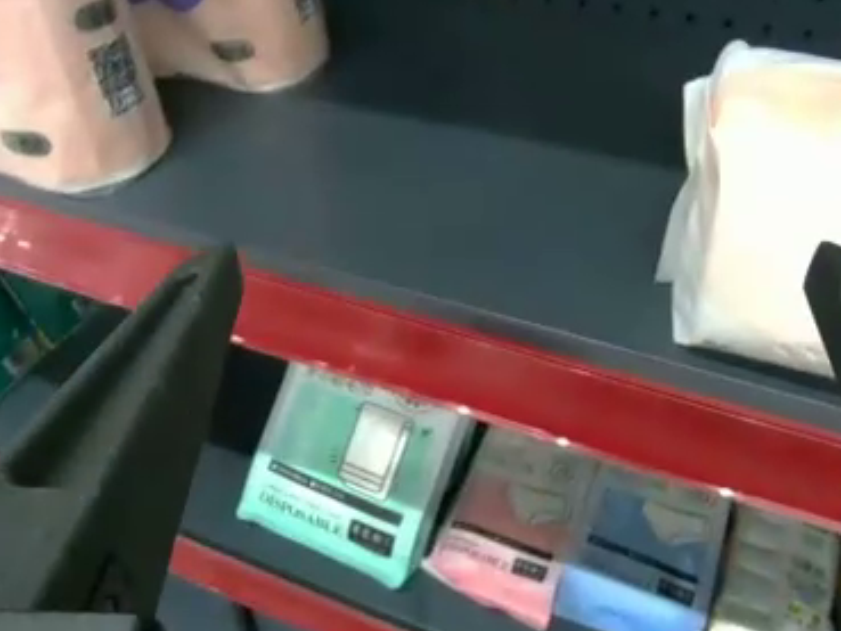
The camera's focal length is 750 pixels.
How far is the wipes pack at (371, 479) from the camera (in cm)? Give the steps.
True size: about 17.9 cm
Edges: (263, 438), (436, 504)
Size in the image = sqrt((436 - 263)^2 + (504 - 438)^2) = 185 px
Distance from the camera = focal length * true size / size in the image = 750 * 17.9 / 185 = 72.6 cm
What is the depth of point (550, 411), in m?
0.318
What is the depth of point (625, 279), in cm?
33.6
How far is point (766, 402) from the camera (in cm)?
28.6
